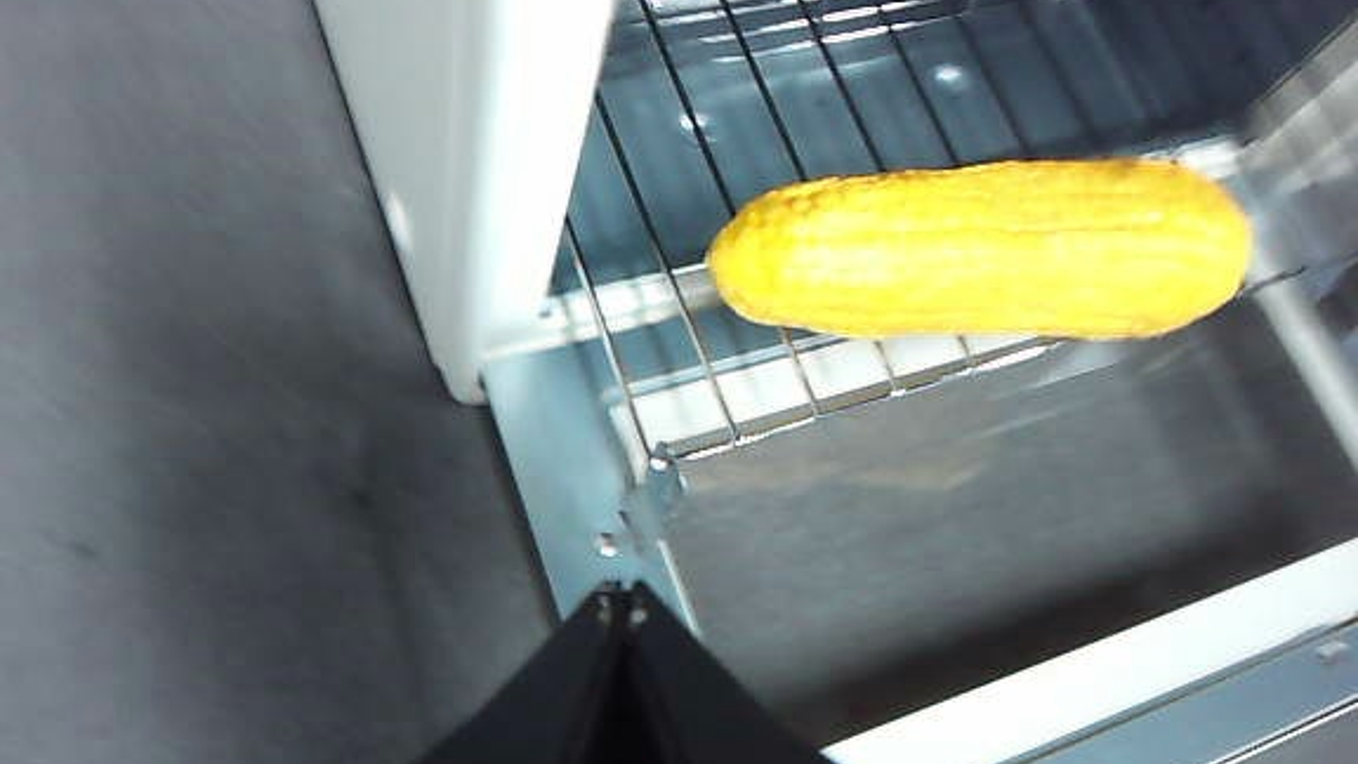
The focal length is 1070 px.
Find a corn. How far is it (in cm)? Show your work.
Location: (1071, 248)
Edges: (710, 248), (1248, 248)
Apparent size = 1248 − 710 = 538 px
Physical size ≈ 13.1 cm
Depth = focal length × physical size ÷ apparent size = 1070 × 13.1 ÷ 538 = 26.1 cm
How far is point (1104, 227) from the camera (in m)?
0.261
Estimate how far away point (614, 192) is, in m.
0.354
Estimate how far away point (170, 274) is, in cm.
33.2
